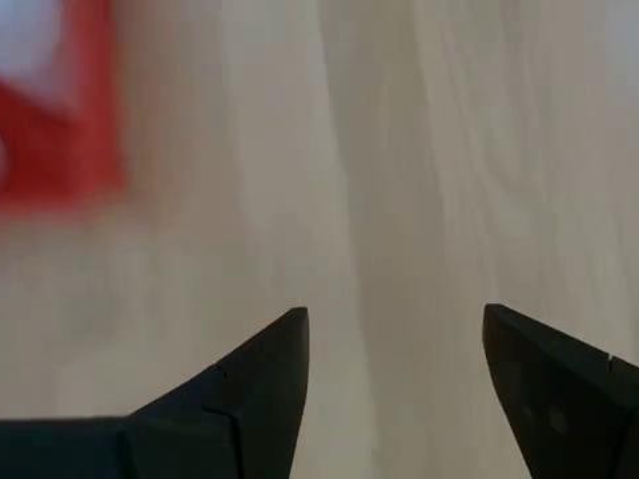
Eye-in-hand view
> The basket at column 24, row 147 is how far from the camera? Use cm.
Depth: 20 cm.
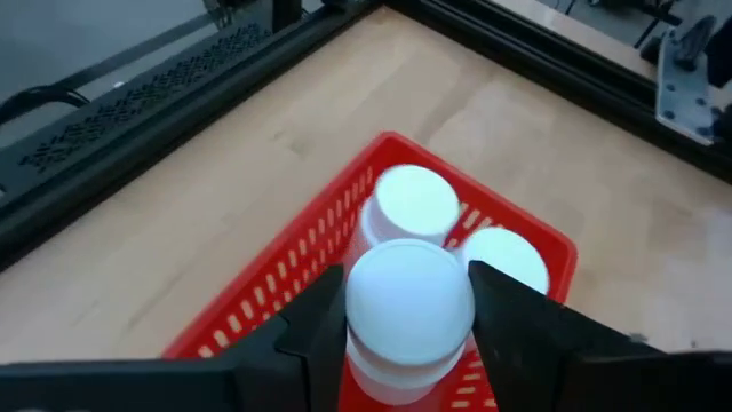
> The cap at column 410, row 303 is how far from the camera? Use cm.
Depth: 9 cm.
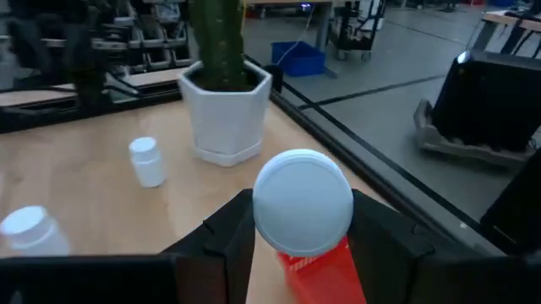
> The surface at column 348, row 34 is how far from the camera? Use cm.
Depth: 323 cm.
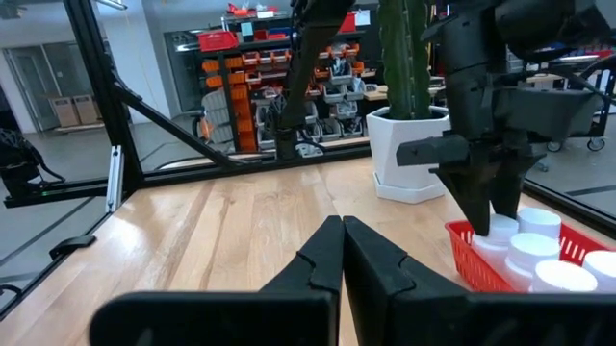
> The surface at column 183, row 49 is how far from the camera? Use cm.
Depth: 443 cm.
